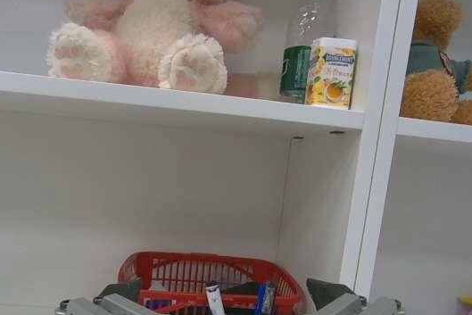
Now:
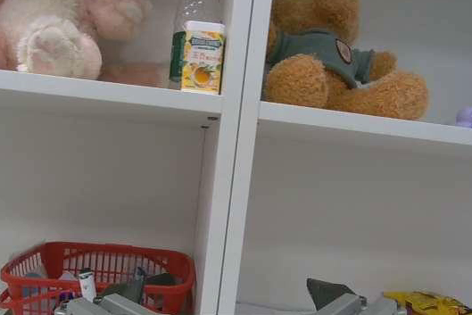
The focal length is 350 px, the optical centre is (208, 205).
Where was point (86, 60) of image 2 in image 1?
[224, 76]
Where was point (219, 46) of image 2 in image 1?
[352, 62]
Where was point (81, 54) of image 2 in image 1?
[224, 71]
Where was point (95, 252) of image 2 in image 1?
[182, 261]
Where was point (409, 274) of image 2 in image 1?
out of view
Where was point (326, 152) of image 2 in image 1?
[407, 160]
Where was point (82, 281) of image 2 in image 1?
[210, 294]
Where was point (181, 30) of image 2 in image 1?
[299, 45]
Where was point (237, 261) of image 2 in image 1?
[370, 272]
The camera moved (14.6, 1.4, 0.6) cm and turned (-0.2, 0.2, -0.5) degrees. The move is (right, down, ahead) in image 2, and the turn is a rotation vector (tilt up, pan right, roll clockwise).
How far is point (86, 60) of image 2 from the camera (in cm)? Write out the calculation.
Match in image 1: (224, 76)
Lens distortion: small
Corrected for the turn = (224, 76) rotated by (0.2, -0.2, 0.5) degrees = (224, 75)
Parallax in x = 224 - 86 = 138 px
Pixels from centre = 224 - 208 = 16 px
Depth = (focal length * move right - pixels from centre * move ahead) / parallax = (350 * 14.6 - 16 * 0.6) / 138 = (5110 - 9.6) / 138 = 5100.4 / 138 = 37.0 cm
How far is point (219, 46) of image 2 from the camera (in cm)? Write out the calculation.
Match in image 1: (352, 62)
Lens distortion: small
Corrected for the turn = (352, 62) rotated by (0.2, -0.2, 0.5) degrees = (352, 62)
Parallax in x = 352 - 219 = 133 px
Pixels from centre = 352 - 208 = 144 px
Depth = (focal length * move right - pixels from centre * move ahead) / parallax = (350 * 14.6 - 144 * 0.6) / 133 = (5110 - 86.4) / 133 = 5023.6 / 133 = 37.8 cm
